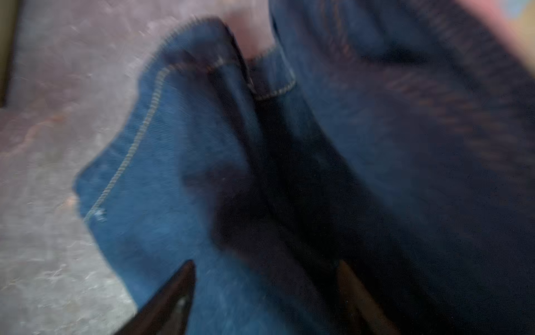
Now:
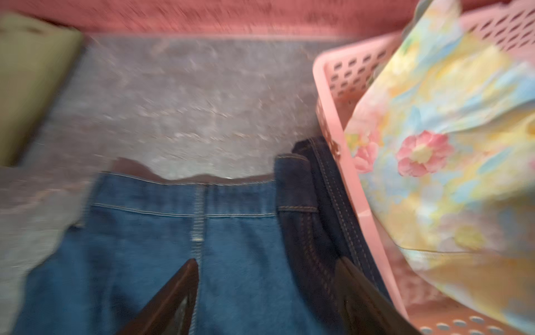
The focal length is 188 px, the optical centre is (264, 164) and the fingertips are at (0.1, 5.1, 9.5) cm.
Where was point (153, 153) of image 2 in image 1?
[127, 55]
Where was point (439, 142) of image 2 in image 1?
out of view
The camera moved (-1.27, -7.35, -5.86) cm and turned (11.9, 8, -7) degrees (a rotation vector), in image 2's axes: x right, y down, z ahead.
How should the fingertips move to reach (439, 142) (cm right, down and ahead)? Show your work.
Same point in image 1: out of view, so can't triangulate
Estimated depth ≈ 19.1 cm
Right of the camera ≈ 17.9 cm
Down from the camera ≈ -2.0 cm
Offset = (right, down, depth) - fingertips = (17.9, -2.0, 19.1) - (0.1, 5.1, 9.5) = (17.8, -7.1, 9.6) cm
Between the fingers? no
